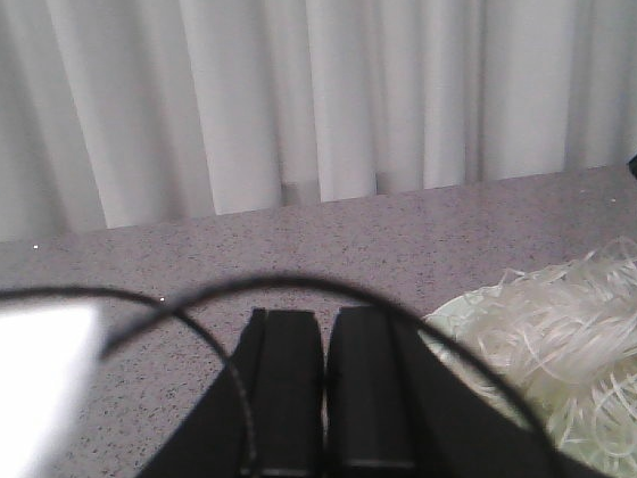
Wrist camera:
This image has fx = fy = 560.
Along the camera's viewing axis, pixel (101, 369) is 17.2 inches out.
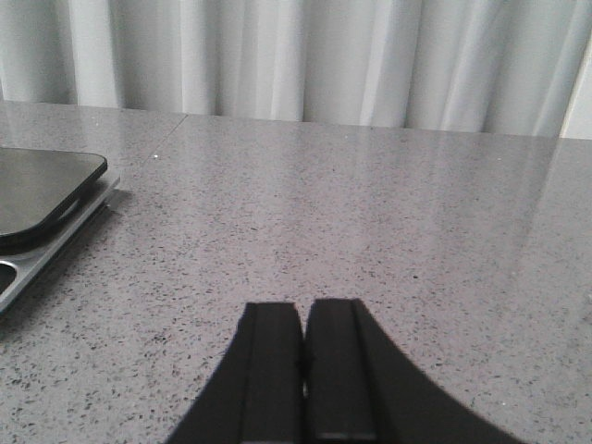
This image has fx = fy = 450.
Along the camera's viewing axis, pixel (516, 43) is 26.0 inches out.
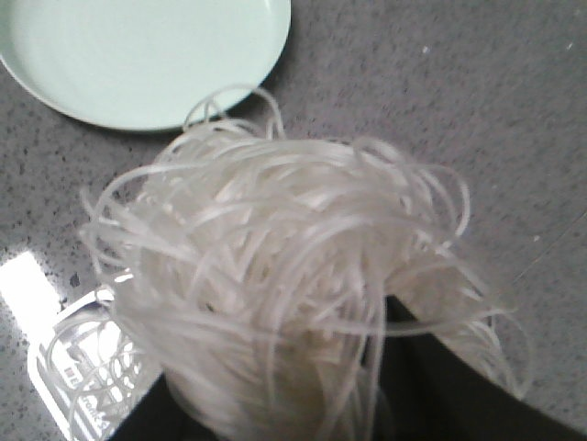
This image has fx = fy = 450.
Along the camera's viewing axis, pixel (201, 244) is 4.4 inches out.
